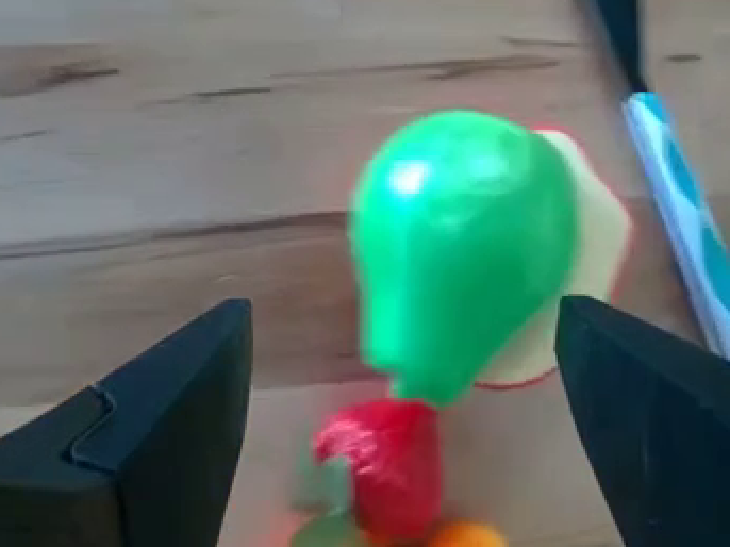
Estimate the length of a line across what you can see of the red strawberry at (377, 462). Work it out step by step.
Physical size: about 2.9 cm
Opposite edges: (371, 400), (385, 537)
Apparent size = sqrt((385 - 371)^2 + (537 - 400)^2) = 138 px
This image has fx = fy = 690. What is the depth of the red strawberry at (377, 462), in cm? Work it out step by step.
Depth = focal length * physical size / apparent size = 690 * 2.9 / 138 = 14.5 cm
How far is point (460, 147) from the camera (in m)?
0.127
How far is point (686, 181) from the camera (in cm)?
17.7
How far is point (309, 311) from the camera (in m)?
0.171
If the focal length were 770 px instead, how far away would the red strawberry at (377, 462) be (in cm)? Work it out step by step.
Depth = focal length * physical size / apparent size = 770 * 2.9 / 138 = 16.2 cm
